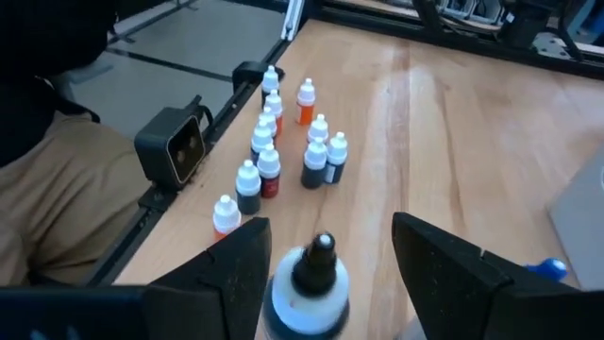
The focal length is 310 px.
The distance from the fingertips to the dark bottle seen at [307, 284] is 0.02 metres.
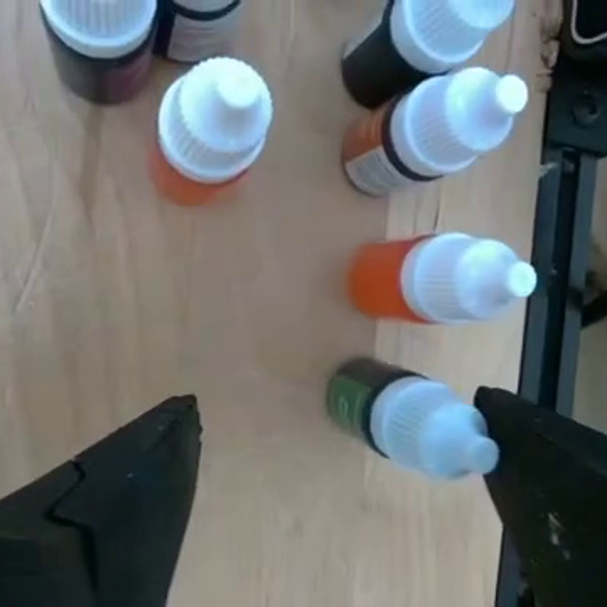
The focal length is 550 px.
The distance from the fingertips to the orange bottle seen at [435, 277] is 0.03 metres.
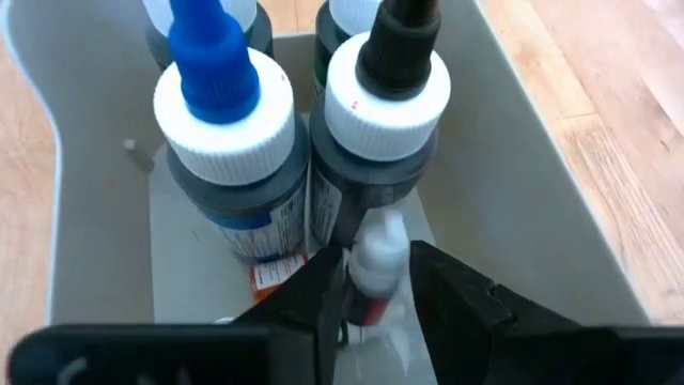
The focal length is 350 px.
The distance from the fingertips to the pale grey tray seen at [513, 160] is 0.05 metres.
